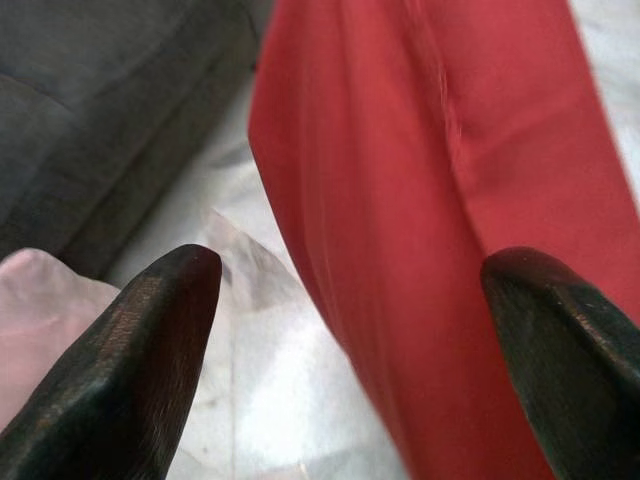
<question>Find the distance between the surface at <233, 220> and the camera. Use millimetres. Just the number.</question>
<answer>910</answer>
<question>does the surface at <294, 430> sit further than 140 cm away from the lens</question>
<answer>No.</answer>
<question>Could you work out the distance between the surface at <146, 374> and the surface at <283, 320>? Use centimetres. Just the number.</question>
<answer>74.3</answer>
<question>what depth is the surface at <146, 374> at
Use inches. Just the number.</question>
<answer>2.4</answer>
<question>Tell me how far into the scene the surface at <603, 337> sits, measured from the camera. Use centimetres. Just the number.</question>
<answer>6.2</answer>
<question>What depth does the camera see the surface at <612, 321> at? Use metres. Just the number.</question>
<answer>0.065</answer>
